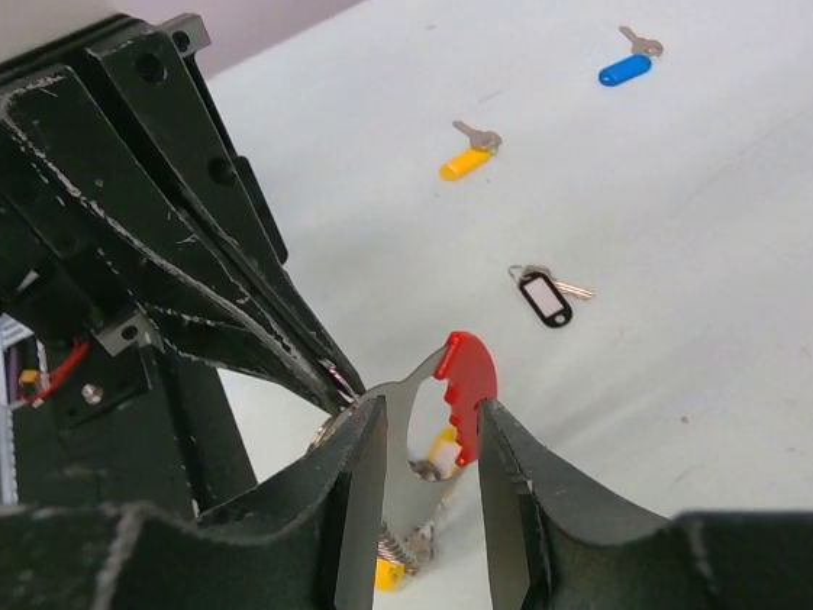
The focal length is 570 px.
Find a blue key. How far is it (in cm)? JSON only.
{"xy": [634, 67], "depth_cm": 48.6}
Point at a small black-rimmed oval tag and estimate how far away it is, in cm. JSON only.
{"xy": [539, 291], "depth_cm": 39.2}
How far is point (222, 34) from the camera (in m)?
0.634
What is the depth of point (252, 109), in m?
0.570
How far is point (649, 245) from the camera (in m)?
0.396
